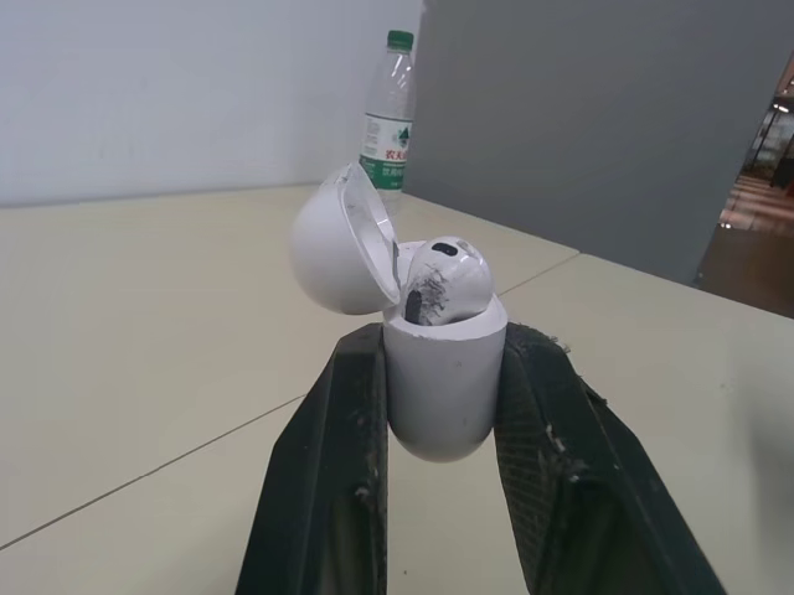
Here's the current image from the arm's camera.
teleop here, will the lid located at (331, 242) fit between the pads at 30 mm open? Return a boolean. True
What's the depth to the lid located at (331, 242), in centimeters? Around 7.3 cm
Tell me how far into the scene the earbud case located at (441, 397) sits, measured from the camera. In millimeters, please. Around 77 mm
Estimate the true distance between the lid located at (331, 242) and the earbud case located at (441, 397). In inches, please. Around 1.2 in
